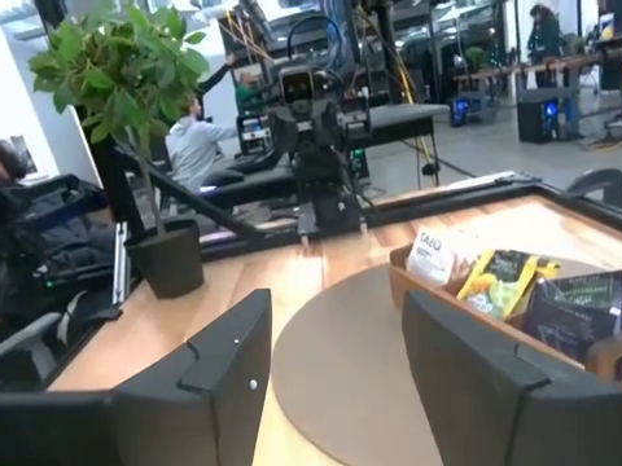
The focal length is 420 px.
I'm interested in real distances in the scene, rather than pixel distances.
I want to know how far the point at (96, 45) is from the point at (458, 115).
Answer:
550.4 cm
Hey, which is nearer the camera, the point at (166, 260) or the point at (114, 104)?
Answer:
the point at (114, 104)
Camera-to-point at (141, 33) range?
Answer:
53.3 cm
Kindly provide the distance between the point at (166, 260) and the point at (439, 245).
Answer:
40.0 cm
